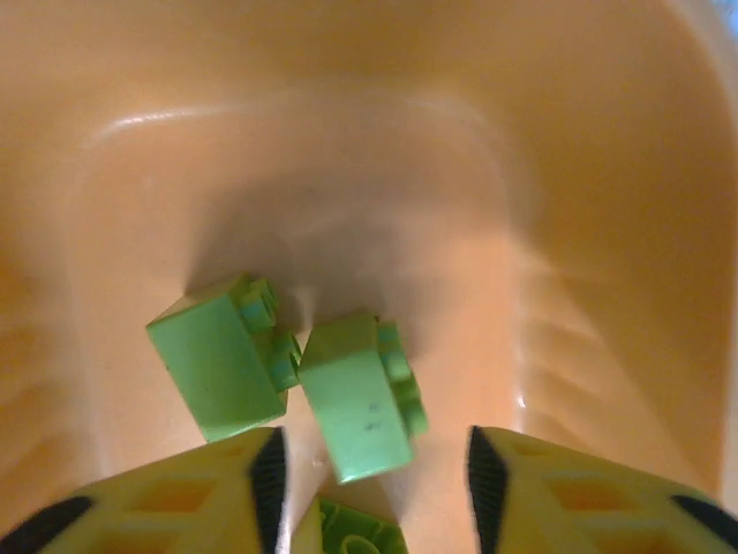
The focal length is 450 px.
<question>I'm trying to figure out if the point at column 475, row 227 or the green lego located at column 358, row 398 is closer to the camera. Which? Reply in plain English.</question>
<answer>The green lego located at column 358, row 398 is nearer.</answer>
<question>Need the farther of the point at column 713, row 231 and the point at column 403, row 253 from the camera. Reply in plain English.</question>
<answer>It would be the point at column 403, row 253.</answer>
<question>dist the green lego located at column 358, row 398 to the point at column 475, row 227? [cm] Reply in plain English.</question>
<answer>My estimate is 6.2 cm.</answer>
